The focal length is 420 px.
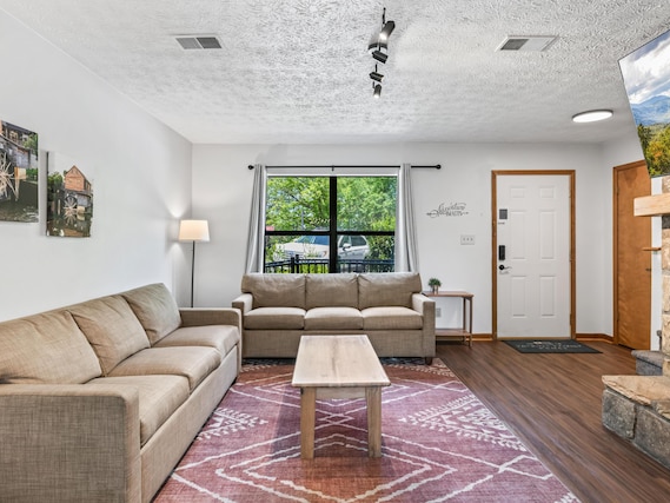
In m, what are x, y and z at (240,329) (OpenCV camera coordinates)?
(-0.88, 0.73, 3.89)

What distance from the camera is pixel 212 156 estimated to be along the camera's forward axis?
5.37 meters

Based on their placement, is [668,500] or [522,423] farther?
[522,423]

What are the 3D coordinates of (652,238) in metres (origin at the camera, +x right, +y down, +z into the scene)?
(3.31, -0.13, 4.33)

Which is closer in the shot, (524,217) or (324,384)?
(324,384)

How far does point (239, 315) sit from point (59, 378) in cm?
183

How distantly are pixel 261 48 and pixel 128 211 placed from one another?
191cm

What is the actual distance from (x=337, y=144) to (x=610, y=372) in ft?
12.7

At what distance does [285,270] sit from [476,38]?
11.9 ft

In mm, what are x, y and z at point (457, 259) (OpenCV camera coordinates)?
(1559, 105, 5299)

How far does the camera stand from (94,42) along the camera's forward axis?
8.64 ft

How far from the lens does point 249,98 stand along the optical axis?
12.0 ft

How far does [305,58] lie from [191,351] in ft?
7.06

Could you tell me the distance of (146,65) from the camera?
2.98 m

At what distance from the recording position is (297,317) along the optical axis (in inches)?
167

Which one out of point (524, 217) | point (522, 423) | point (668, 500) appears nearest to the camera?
point (668, 500)

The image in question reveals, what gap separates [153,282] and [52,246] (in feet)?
5.20

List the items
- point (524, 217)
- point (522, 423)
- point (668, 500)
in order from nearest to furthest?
point (668, 500)
point (522, 423)
point (524, 217)

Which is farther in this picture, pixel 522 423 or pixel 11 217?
pixel 522 423

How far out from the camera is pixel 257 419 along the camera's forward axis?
112 inches

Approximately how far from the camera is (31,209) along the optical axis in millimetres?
2440

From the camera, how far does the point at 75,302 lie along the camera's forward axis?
9.42ft

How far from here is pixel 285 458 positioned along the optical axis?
7.69ft
